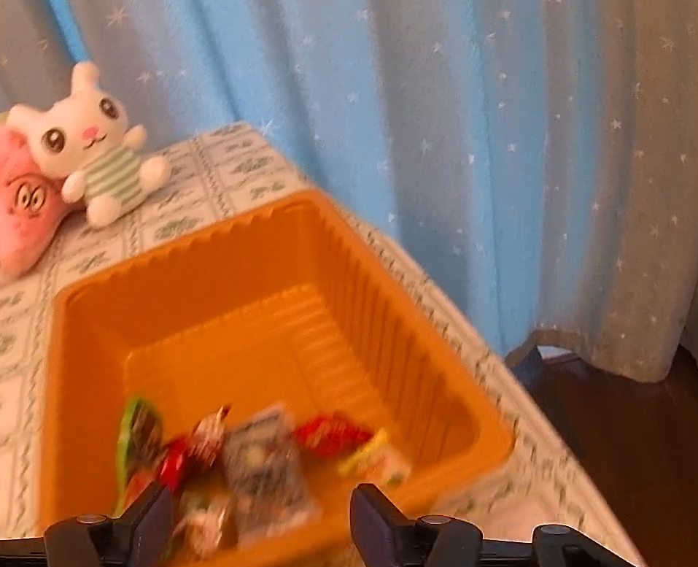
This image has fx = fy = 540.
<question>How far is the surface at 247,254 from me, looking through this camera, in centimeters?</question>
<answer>It's 41.0 centimeters away.</answer>
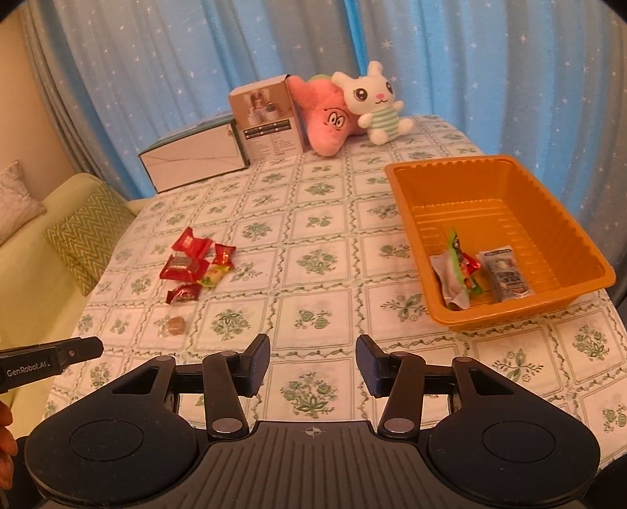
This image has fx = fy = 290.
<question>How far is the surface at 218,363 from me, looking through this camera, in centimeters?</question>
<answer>It's 8.7 centimeters away.</answer>
